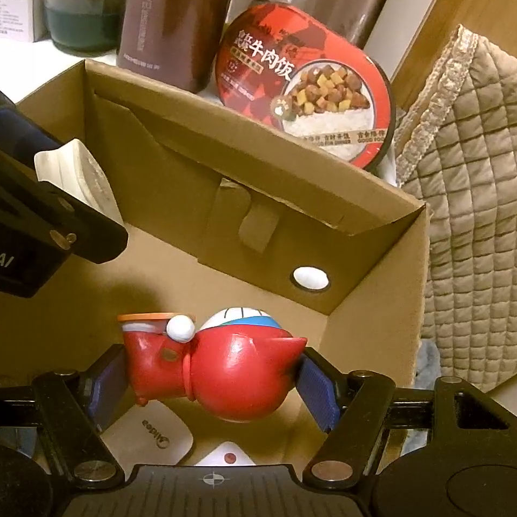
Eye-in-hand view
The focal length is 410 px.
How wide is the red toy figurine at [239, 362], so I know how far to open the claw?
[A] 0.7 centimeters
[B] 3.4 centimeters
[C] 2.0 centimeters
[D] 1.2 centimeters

[B]

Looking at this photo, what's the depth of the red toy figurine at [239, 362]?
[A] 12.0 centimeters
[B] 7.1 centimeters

[A]

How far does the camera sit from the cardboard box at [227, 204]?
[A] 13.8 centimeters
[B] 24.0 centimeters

[B]

